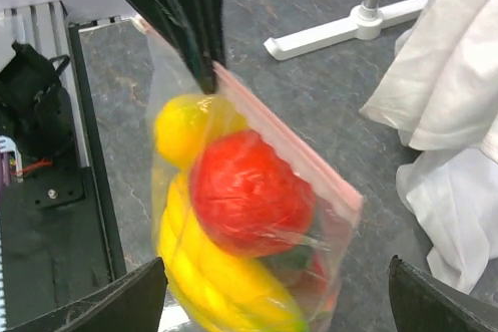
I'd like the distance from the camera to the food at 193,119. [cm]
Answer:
24.1 cm
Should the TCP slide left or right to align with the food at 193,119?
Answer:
left
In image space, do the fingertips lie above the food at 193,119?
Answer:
no
